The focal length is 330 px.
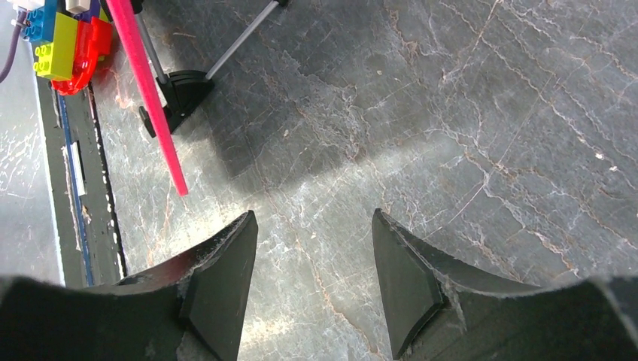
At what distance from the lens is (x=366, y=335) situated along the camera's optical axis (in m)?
0.190

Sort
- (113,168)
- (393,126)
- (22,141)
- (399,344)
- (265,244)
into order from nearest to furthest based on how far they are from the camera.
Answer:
1. (399,344)
2. (393,126)
3. (265,244)
4. (113,168)
5. (22,141)

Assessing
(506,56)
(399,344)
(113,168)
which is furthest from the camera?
(113,168)

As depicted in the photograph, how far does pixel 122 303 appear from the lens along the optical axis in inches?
1.92

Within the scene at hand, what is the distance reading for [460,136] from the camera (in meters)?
0.169

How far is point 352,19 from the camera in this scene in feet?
0.675

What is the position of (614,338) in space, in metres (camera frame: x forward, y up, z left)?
(0.031, -0.015, -0.029)

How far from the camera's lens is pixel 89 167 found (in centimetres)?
37.1

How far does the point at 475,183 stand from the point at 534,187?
2.5 cm

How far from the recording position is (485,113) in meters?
0.164

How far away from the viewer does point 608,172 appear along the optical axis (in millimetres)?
138

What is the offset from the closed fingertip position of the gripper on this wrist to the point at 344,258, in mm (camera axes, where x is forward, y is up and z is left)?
(50, -30, -19)

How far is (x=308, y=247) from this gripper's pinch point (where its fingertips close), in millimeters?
69

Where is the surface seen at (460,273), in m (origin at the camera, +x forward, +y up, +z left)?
(0.078, -0.022, -0.034)

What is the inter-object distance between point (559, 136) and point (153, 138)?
0.313 m

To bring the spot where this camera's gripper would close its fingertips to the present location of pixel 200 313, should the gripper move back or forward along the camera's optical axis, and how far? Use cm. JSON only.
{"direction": "back", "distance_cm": 7.0}

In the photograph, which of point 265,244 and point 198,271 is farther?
point 265,244

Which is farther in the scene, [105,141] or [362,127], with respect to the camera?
[105,141]

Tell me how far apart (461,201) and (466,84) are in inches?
2.42

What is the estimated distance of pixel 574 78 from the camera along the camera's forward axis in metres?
0.146

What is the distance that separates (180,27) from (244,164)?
155mm

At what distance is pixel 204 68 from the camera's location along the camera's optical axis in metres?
0.277

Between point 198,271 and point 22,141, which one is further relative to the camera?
point 22,141

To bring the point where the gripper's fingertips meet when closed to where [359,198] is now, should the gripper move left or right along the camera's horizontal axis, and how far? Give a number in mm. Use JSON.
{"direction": "right", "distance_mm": 27}

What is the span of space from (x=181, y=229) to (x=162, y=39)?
184mm

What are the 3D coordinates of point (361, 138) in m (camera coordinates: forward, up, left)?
(0.198, 0.026, -0.027)

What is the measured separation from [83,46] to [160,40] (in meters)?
0.097
